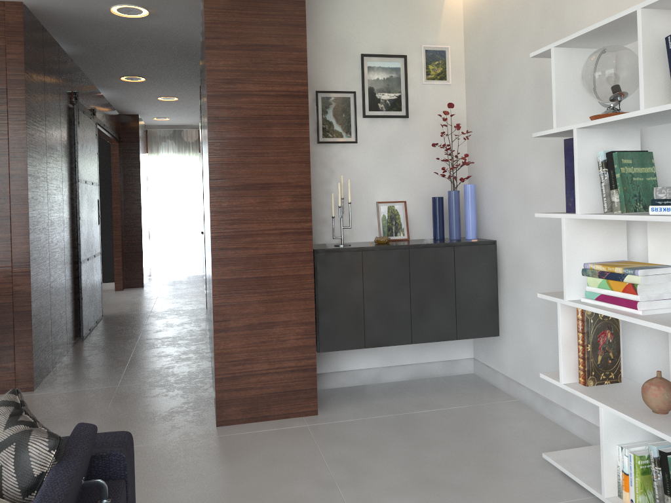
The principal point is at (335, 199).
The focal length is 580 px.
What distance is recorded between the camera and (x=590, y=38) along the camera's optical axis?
7.56ft

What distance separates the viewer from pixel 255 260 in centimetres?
314

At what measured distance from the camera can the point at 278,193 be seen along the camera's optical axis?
3168mm

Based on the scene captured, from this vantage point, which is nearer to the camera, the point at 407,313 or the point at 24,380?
the point at 407,313

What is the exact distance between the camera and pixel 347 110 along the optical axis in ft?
12.2

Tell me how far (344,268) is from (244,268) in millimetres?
569

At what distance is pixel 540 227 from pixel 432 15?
1638 mm

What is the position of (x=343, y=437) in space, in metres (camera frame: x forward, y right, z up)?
(2.89, 0.04, -1.19)

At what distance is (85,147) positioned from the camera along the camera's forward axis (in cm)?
556

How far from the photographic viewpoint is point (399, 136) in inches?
149

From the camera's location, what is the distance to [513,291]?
3.38 m

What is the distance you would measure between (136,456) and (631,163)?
8.32 feet

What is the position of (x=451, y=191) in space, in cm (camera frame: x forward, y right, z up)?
(366, 74, 5)

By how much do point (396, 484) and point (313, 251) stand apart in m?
1.31

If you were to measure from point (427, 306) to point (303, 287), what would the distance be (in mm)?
761

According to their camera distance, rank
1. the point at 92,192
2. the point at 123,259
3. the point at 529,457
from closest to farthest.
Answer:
the point at 529,457
the point at 92,192
the point at 123,259

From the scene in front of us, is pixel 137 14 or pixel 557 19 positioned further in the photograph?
pixel 137 14

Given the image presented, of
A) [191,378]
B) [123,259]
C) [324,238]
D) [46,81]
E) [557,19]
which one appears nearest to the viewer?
[557,19]

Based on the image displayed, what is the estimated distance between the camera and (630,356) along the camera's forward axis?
2.47m

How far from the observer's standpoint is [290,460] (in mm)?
2658

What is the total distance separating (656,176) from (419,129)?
173cm

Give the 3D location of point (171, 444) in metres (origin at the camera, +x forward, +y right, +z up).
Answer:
(2.87, -0.82, -1.21)

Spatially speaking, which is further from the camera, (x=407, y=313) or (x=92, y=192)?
(x=92, y=192)
